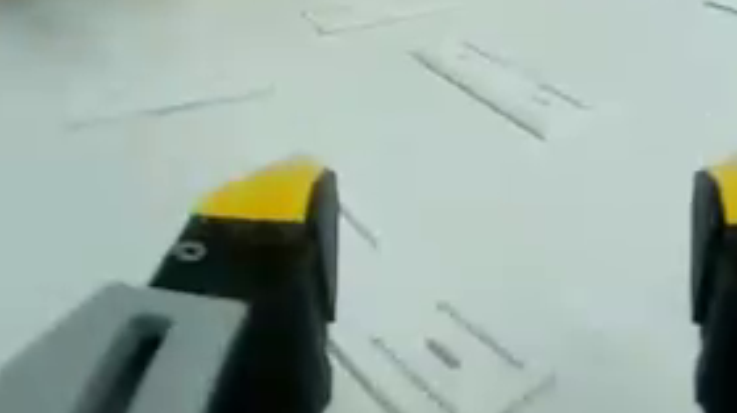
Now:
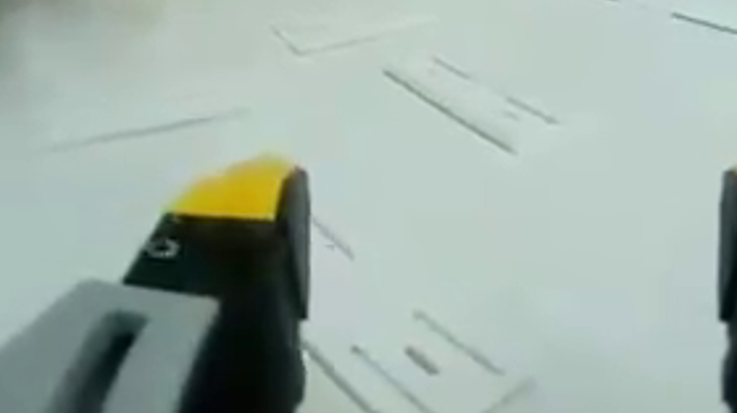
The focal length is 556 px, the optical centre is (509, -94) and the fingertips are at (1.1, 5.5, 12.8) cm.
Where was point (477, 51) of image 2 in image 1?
[507, 35]
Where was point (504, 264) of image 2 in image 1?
[530, 253]
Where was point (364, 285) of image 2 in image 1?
[386, 274]
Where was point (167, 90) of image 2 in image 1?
[192, 70]
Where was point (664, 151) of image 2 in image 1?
[694, 139]
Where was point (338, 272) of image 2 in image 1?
[361, 263]
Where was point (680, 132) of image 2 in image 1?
[709, 120]
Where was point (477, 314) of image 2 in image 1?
[501, 306]
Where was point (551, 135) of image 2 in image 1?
[580, 120]
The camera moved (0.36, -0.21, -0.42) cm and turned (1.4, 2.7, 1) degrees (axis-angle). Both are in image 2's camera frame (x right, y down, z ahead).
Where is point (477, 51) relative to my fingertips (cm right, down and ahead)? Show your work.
Same point in image 1: (507, 35)
Lens distortion: small
Corrected for the turn = (507, 35) rotated by (-1.4, -2.7, -1) degrees = (483, 50)
Shift in x = 483 - 477 = 6 px, too small to triangulate
Estimated depth ≈ 34.2 cm
Right of the camera ≈ -2.0 cm
Down from the camera ≈ 9.1 cm
Offset = (right, down, depth) - fingertips = (-2.0, 9.1, 34.2) - (1.1, 5.5, 12.8) = (-3.1, 3.6, 21.4) cm
If I closed now, would that point be between the fingertips? no
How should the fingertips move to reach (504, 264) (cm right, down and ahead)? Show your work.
Same point in image 1: (530, 253)
Lens distortion: too large to triangulate
Estimated depth ≈ 15.7 cm
Right of the camera ≈ -0.2 cm
Down from the camera ≈ 11.9 cm
Offset = (right, down, depth) - fingertips = (-0.2, 11.9, 15.7) - (1.1, 5.5, 12.8) = (-1.3, 6.4, 2.9) cm
If I closed now, would that point be between the fingertips? no
